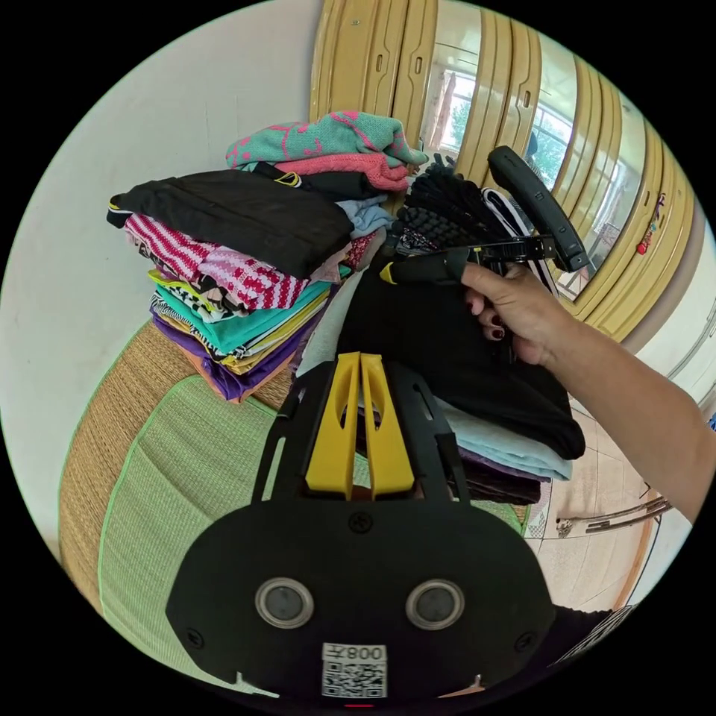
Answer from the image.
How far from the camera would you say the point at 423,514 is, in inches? 1.9 in
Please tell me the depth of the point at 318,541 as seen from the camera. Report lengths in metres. 0.042 m
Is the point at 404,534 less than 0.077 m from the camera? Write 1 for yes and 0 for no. 1
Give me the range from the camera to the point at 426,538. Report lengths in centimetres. 4.2 cm
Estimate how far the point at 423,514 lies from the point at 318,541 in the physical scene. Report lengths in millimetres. 29 mm
